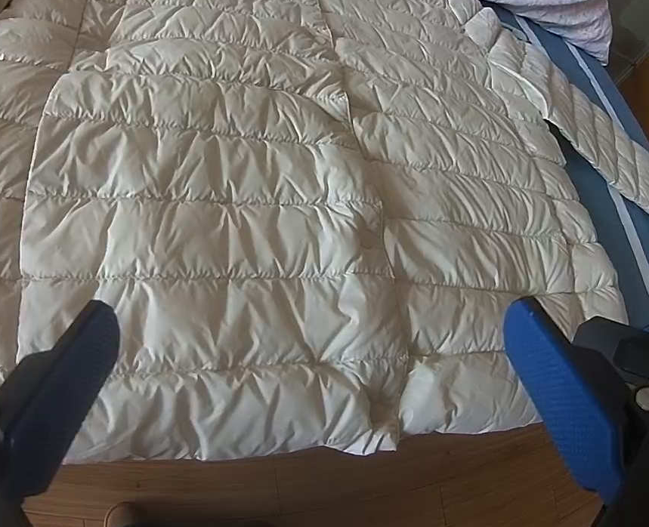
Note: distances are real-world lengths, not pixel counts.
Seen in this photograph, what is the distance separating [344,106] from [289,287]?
145 millimetres

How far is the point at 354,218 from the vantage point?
10.62 inches

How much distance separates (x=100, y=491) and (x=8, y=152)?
79.8cm

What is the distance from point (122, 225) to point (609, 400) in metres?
0.22

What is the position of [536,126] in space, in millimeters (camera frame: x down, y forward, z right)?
(-131, 421, 218)

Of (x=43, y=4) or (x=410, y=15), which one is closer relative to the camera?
(x=43, y=4)

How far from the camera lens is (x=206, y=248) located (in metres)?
0.23

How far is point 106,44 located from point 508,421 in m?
0.38

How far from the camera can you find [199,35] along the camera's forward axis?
296mm

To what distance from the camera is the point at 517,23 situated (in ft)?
1.98

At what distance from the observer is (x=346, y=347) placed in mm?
241

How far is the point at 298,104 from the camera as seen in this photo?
0.976ft

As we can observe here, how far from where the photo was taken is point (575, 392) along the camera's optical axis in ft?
0.27

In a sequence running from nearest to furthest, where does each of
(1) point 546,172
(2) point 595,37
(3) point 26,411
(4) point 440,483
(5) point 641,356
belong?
(3) point 26,411 < (5) point 641,356 < (1) point 546,172 < (2) point 595,37 < (4) point 440,483

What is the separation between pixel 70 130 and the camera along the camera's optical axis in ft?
0.73

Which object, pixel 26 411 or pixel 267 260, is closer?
pixel 26 411

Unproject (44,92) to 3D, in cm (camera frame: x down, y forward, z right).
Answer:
(-9.6, 22.8, -17.0)

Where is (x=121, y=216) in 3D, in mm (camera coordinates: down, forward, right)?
(-21, 220, -104)

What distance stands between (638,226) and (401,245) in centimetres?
39.4

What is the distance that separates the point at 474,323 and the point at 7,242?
0.885ft

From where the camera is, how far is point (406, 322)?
264mm

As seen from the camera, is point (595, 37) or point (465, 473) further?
point (465, 473)

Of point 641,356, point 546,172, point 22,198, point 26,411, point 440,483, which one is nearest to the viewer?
point 26,411
